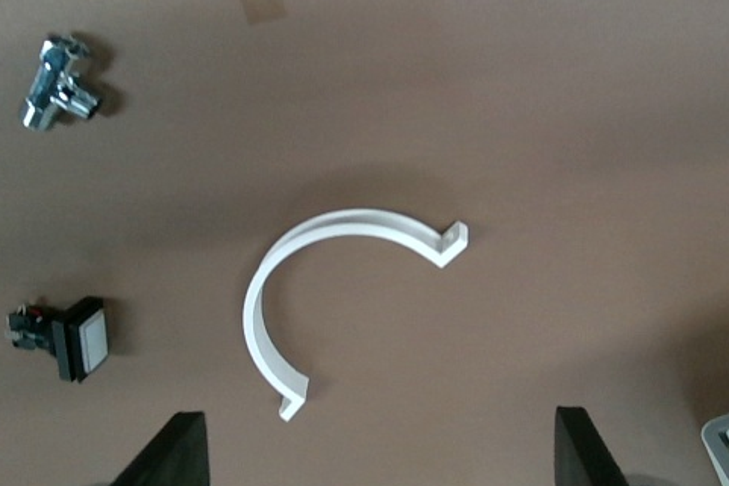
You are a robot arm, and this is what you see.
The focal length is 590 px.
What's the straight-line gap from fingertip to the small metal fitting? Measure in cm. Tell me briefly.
About 29.4 cm.

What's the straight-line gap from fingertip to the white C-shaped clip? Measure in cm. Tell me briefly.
About 23.5 cm.

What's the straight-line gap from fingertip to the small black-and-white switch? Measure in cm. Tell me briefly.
About 32.0 cm.

